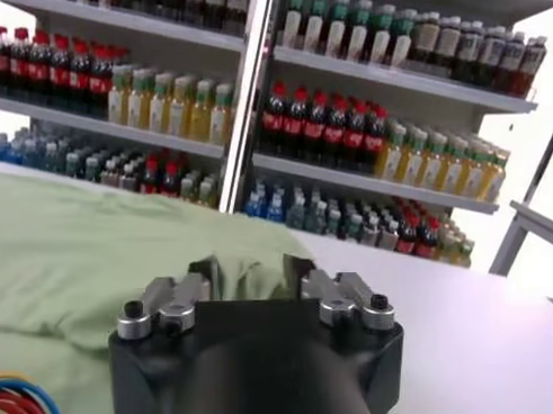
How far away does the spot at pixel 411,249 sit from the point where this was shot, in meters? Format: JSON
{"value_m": 1.35}
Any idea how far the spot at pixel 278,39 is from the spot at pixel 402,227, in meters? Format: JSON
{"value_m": 0.77}
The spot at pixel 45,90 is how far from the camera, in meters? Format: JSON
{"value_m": 1.23}
